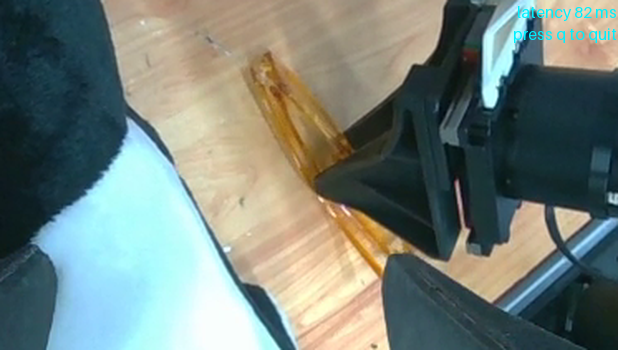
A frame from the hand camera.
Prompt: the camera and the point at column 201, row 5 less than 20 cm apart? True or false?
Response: False

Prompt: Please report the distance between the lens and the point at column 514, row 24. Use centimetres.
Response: 27.7 cm

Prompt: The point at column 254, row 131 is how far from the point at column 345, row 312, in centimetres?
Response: 12.2 cm

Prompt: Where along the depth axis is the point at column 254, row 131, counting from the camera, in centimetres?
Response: 36.6 cm

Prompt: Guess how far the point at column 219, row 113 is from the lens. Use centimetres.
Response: 35.3 cm

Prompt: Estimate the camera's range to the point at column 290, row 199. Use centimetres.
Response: 38.4 cm

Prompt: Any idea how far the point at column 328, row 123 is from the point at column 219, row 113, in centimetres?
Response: 6.5 cm

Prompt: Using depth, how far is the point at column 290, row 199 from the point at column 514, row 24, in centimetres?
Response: 15.4 cm

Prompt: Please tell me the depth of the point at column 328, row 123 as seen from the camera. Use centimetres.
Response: 38.9 cm

